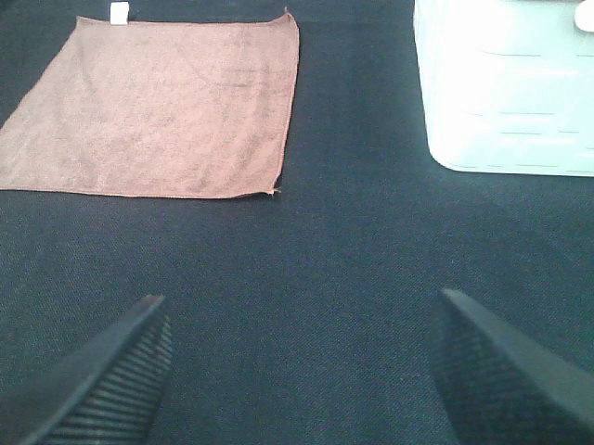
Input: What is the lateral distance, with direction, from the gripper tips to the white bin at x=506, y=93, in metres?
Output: Right by 0.184 metres.
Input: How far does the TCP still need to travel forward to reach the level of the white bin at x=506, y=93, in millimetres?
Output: About 302 millimetres.
